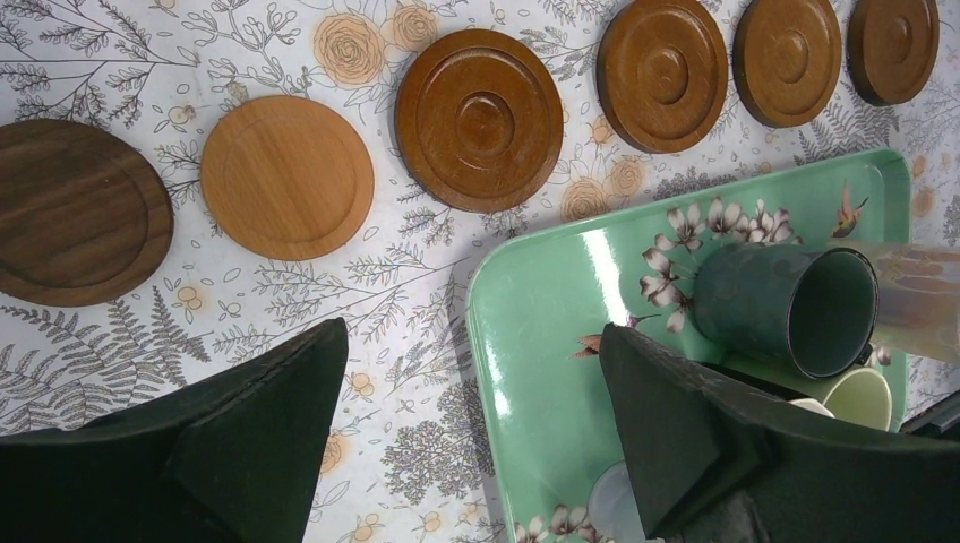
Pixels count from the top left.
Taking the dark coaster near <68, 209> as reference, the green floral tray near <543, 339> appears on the right side in the photo.
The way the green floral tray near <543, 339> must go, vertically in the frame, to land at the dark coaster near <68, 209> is up.
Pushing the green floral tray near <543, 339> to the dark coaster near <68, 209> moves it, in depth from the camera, closer
